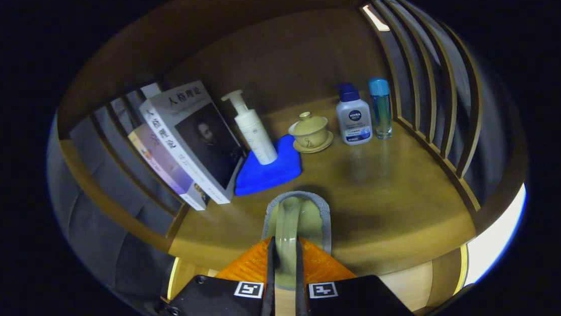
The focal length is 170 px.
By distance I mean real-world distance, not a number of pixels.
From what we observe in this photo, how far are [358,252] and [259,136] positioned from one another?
0.262 m

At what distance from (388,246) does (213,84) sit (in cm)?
47.0

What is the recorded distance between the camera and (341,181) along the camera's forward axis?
24.0 centimetres

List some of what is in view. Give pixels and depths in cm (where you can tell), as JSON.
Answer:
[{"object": "clear blue bottle", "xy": [381, 108]}, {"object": "white pump bottle", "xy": [255, 128], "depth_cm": 29.3}, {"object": "white blue-capped bottle", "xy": [353, 117], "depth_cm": 26.1}, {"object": "blue cloth", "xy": [270, 171], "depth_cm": 29.0}, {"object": "wooden countertop", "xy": [391, 207], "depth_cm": 16.7}, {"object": "saucer", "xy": [325, 144], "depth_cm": 31.1}]

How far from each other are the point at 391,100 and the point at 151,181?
0.567 metres

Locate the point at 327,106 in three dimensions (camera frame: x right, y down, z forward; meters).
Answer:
(0.104, -0.134, 0.345)

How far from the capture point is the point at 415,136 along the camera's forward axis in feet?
0.793

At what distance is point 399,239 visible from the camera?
127 mm

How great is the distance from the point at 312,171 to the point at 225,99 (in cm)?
21.2

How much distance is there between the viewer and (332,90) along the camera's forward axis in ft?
1.047

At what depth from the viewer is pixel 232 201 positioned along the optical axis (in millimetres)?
296

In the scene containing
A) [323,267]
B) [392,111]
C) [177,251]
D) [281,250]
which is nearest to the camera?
[323,267]

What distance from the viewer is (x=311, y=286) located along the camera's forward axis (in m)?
0.054

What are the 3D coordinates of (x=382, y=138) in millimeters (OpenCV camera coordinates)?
(200, -50, 282)

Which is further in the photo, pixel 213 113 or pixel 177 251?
pixel 213 113

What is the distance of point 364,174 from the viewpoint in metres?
0.234

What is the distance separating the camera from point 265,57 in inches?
11.43

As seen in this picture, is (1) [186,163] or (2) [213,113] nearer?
(1) [186,163]
